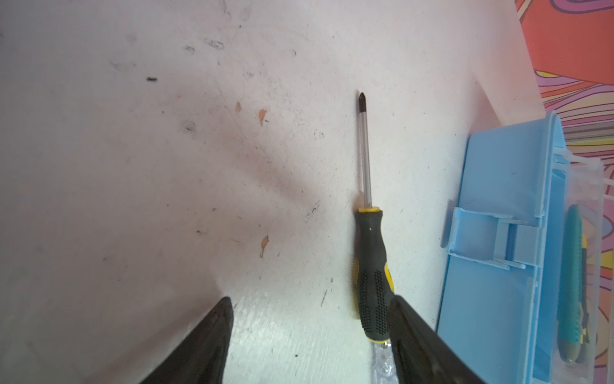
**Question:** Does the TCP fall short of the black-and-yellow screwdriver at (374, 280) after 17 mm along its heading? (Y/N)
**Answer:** Y

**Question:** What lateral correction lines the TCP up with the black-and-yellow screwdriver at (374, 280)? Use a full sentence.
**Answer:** The side-to-side move that centers the gripper on the black-and-yellow screwdriver at (374, 280) is 44 mm right.

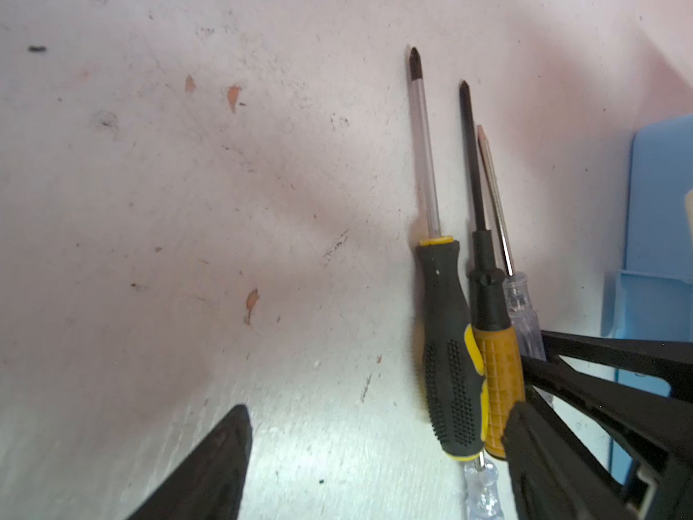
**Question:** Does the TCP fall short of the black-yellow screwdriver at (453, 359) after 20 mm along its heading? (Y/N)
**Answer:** Y

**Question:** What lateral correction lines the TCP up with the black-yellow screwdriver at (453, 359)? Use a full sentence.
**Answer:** The side-to-side move that centers the gripper on the black-yellow screwdriver at (453, 359) is 31 mm right.

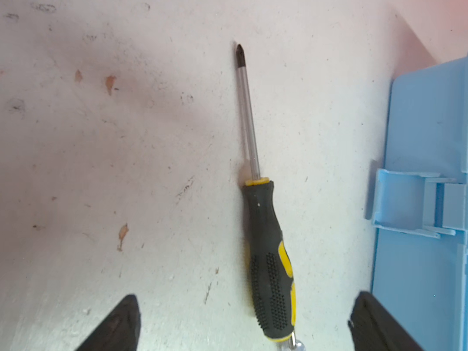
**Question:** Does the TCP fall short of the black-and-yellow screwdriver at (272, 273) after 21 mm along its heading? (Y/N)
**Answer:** Y

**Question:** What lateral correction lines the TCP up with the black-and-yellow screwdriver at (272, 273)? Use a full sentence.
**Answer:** The side-to-side move that centers the gripper on the black-and-yellow screwdriver at (272, 273) is 16 mm right.

